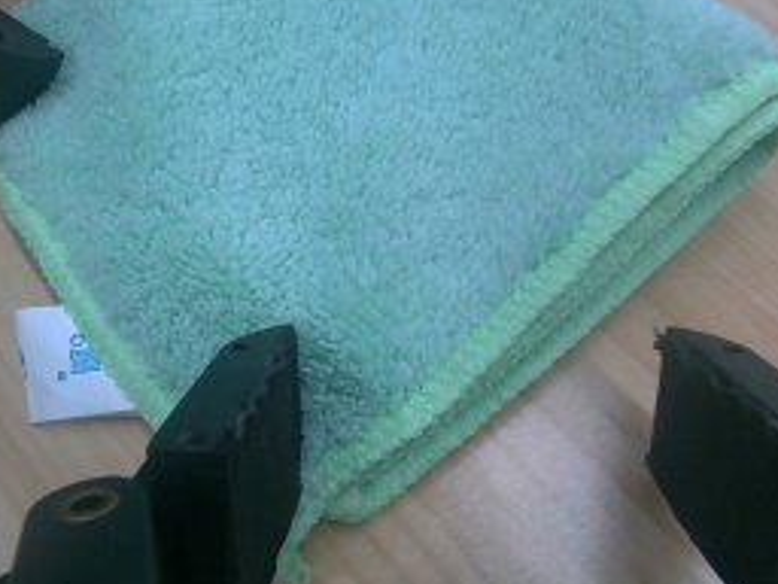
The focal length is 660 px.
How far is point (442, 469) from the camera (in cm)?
10.9
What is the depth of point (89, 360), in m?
0.10
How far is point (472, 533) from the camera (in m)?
0.10
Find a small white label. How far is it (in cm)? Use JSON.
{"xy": [65, 366], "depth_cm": 10.0}
